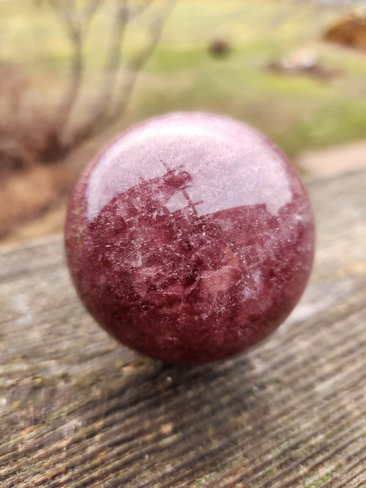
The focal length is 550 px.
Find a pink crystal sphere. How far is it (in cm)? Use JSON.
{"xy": [190, 237], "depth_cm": 12.6}
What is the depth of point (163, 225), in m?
0.13
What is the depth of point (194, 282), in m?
0.13
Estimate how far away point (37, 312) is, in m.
0.17
